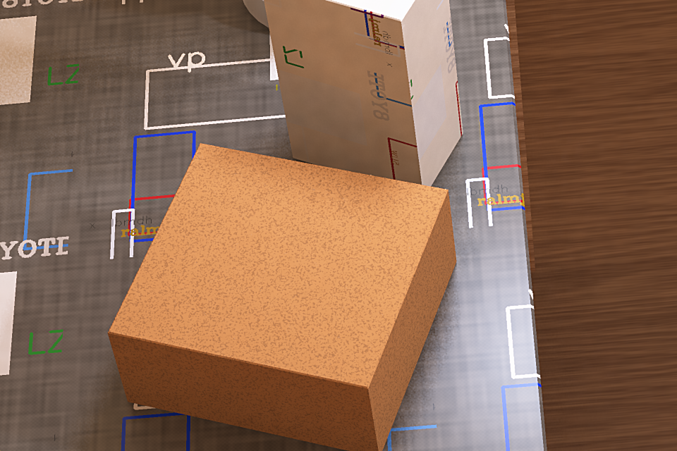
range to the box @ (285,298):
5ft
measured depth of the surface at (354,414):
5ft
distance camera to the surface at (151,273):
5ft
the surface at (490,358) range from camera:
5ft
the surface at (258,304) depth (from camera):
5ft
